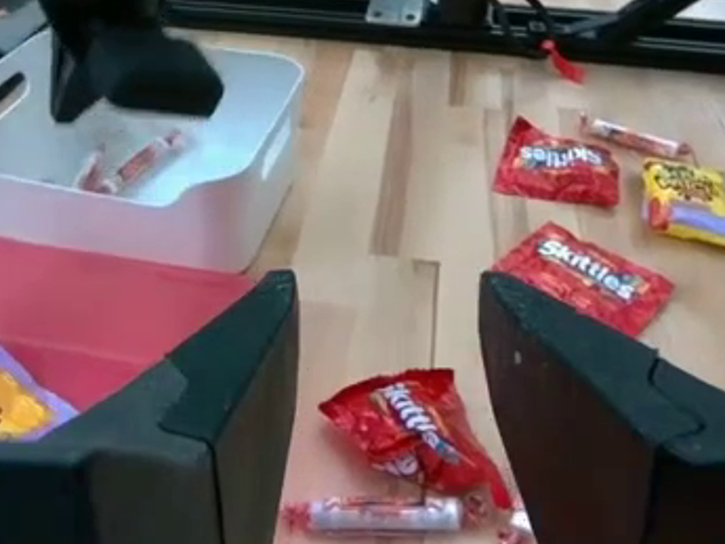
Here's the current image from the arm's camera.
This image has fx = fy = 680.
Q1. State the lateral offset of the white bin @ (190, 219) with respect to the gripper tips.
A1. Probably 0.084 metres to the left.

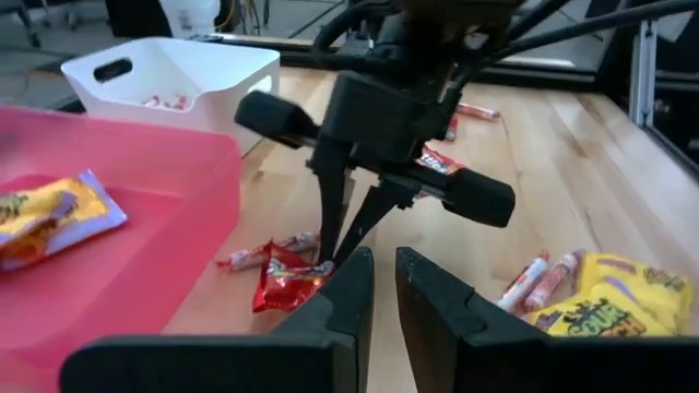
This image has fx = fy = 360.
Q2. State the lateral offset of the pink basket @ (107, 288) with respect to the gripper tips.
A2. Probably 0.125 metres to the left.

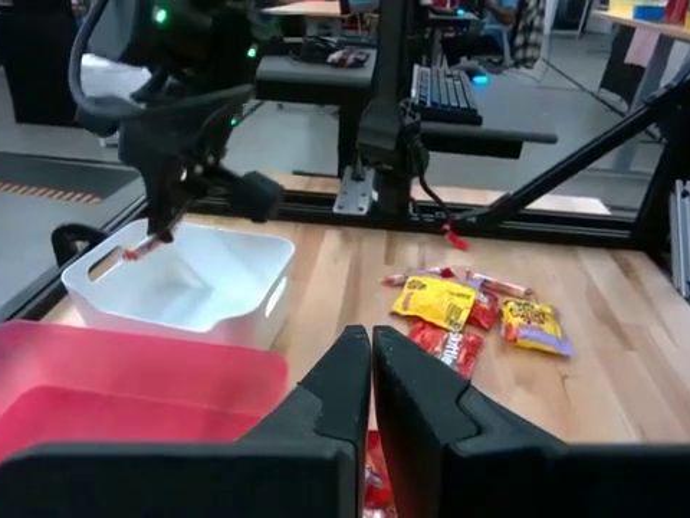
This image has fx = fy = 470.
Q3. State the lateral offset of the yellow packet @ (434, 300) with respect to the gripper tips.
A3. Probably 0.106 metres to the right.

